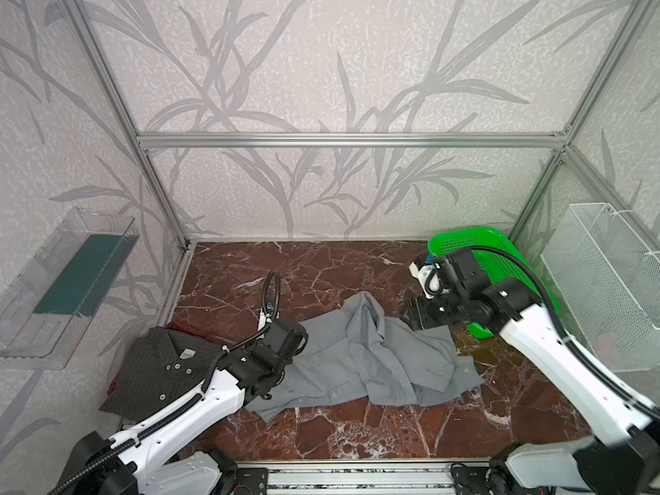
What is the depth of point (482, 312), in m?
0.52
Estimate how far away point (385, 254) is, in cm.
121.7
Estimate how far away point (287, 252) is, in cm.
122.0
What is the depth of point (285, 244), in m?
1.25
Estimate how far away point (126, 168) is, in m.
0.96
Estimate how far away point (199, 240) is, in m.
1.28
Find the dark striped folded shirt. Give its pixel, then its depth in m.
(157, 357), 0.887 m
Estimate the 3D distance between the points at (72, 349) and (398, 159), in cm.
92.6
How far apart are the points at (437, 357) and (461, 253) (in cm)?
41.5
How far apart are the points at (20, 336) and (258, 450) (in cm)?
53.1
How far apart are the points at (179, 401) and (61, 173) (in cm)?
58.3
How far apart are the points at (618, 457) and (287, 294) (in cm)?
86.0
